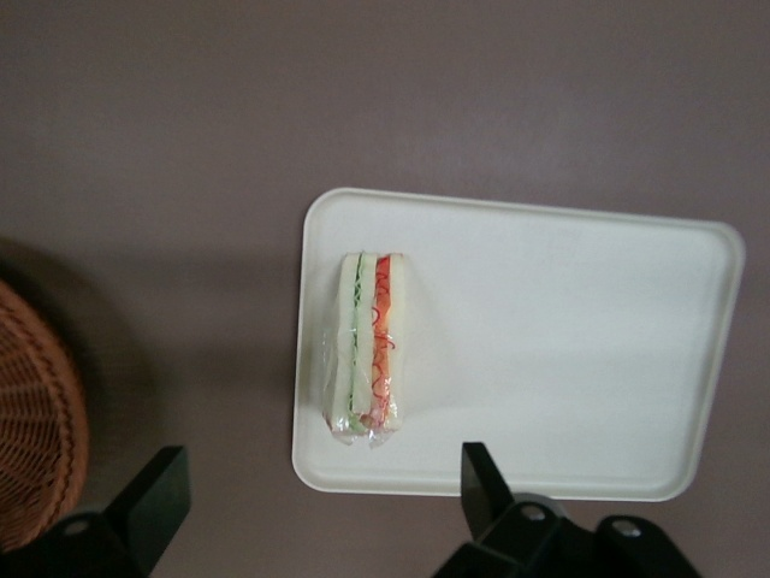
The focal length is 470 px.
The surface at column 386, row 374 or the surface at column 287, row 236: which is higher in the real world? the surface at column 386, row 374
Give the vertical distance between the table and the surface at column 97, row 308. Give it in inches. about 0.0 inches
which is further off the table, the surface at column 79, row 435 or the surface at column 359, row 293 the surface at column 79, row 435
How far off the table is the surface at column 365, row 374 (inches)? about 3.1 inches
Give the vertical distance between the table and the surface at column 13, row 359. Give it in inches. about 0.6 inches
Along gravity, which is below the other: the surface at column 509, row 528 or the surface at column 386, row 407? the surface at column 386, row 407
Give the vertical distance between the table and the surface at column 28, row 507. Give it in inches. about 0.9 inches
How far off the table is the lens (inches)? about 15.2 inches
